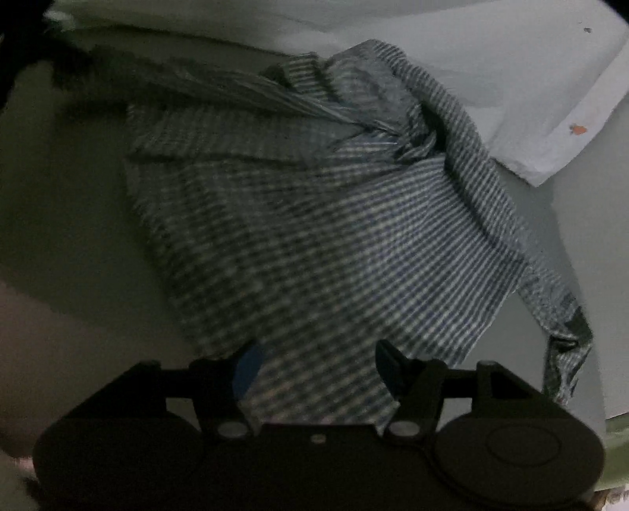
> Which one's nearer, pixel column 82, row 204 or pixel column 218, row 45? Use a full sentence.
Between pixel column 218, row 45 and pixel column 82, row 204, the nearer to the camera turns out to be pixel column 82, row 204.
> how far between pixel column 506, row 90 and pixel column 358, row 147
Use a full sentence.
The direct distance between pixel column 506, row 90 and pixel column 358, row 147 works out to 0.431 m.
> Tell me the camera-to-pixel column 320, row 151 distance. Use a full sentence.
The camera is separated from pixel column 320, row 151 by 0.328 m.
